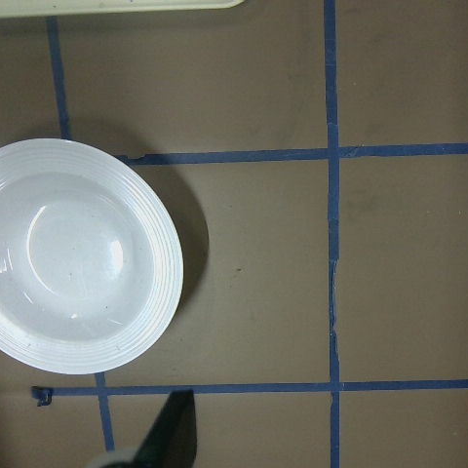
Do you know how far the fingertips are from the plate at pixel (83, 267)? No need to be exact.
36 cm
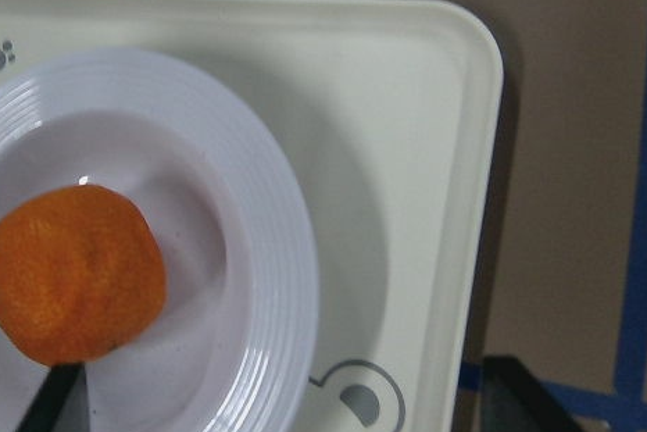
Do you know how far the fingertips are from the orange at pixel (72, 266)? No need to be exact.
11 cm
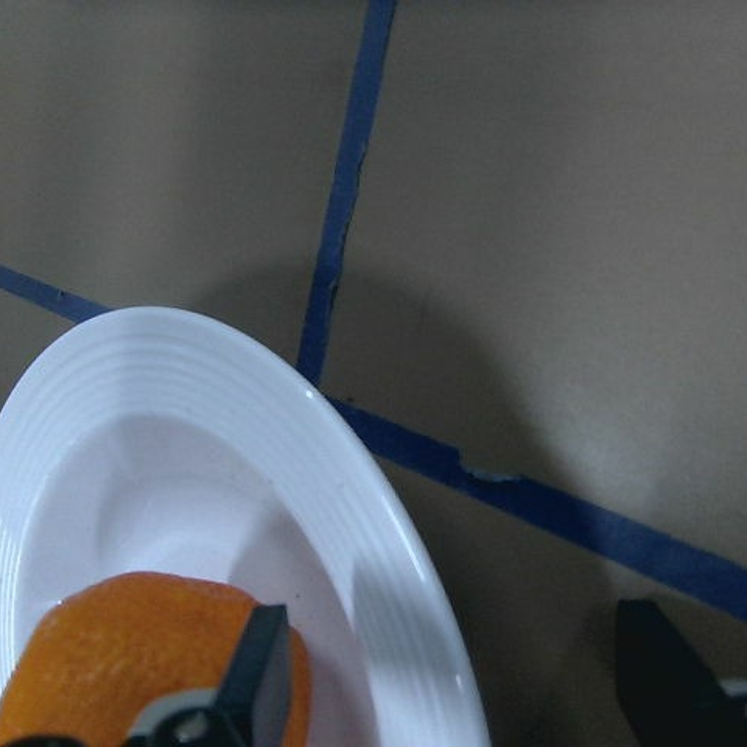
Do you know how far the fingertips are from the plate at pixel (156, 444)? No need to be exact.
10 cm
